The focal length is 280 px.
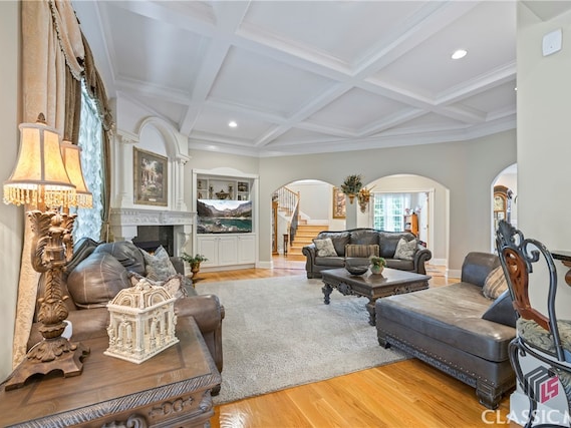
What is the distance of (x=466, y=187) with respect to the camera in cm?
561

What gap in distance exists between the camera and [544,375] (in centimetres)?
163

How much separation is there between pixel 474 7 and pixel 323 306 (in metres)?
3.61

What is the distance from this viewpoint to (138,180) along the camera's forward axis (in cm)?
454

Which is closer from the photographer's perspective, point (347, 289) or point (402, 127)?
point (347, 289)

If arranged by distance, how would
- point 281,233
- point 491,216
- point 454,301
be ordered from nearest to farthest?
point 454,301 < point 491,216 < point 281,233

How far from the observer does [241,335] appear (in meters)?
2.95

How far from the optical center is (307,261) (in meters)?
5.72

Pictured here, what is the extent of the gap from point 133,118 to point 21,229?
3454 mm

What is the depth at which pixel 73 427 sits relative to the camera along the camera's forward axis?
867mm

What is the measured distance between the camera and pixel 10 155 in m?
1.22

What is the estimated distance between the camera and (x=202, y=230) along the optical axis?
640 cm

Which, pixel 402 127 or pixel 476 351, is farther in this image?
pixel 402 127

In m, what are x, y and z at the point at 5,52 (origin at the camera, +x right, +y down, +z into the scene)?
(-1.21, -0.70, 1.19)

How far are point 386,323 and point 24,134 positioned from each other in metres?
2.81

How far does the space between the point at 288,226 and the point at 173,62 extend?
25.5 feet

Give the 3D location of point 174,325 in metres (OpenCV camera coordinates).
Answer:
(-0.56, 0.56, 1.38)

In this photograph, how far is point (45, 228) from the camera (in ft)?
3.70

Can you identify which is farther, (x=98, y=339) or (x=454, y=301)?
(x=454, y=301)

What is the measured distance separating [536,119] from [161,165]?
523cm

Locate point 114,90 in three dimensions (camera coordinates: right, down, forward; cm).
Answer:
(-233, -169, 378)

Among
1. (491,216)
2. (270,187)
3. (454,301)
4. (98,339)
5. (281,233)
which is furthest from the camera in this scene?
(281,233)

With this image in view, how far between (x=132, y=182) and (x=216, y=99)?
1850 millimetres
